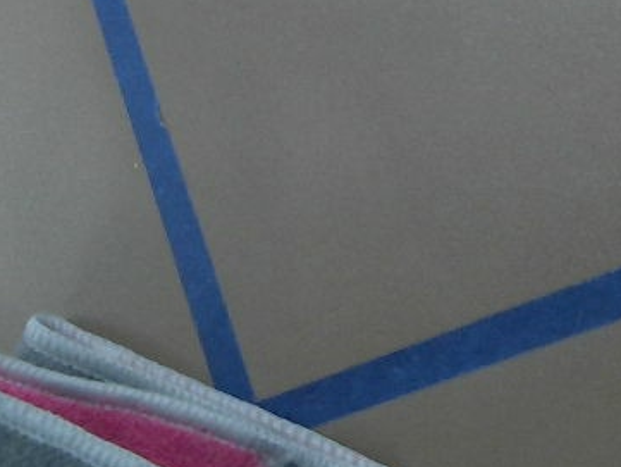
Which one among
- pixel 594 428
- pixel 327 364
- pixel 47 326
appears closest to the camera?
pixel 594 428

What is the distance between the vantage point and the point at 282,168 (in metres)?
0.203

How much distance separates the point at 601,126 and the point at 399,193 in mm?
48

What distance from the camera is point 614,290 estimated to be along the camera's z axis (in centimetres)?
17.3

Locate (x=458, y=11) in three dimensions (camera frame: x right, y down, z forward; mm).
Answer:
(36, -54, 189)

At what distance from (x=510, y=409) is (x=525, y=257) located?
0.034 meters

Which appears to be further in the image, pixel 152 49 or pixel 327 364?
pixel 152 49

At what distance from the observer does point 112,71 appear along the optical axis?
22.4cm

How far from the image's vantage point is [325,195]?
0.652 feet

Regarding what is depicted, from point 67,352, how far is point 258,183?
2.64 inches

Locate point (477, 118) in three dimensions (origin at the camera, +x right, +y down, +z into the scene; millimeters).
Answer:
(39, -27, 186)

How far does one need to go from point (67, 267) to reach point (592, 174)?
142 mm

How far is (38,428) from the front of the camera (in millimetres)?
192

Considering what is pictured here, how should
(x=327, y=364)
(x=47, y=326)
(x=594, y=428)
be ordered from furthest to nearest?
1. (x=47, y=326)
2. (x=327, y=364)
3. (x=594, y=428)

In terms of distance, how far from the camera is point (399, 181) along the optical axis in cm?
19.2

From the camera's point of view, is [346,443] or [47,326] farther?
[47,326]

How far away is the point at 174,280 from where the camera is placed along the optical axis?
21.3 cm

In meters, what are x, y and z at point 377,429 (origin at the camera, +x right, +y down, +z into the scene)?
(0.016, 0.046, 0.190)

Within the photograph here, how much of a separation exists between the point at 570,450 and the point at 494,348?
0.026 metres

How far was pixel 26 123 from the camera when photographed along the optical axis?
23.4cm

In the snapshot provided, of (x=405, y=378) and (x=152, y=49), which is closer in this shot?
(x=405, y=378)

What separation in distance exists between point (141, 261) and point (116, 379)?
0.105ft

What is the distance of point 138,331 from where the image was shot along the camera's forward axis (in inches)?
8.48
